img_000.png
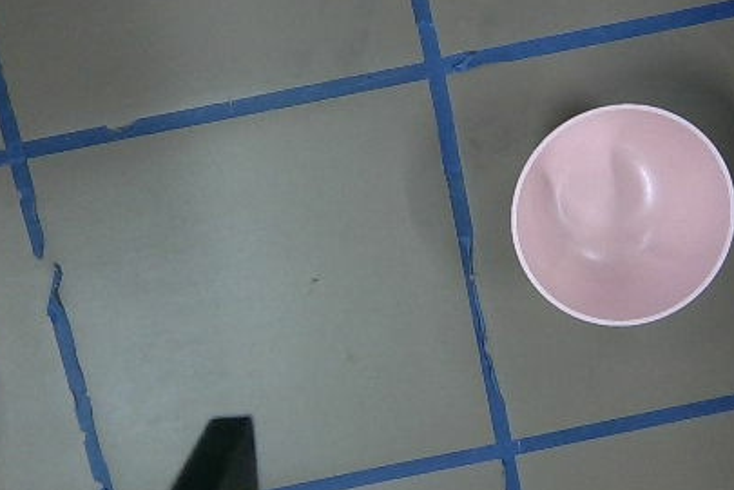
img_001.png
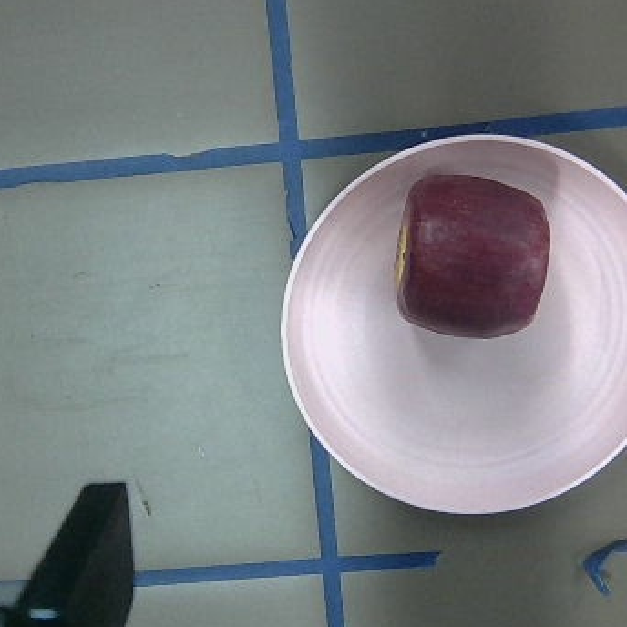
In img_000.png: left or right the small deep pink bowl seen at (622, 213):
right
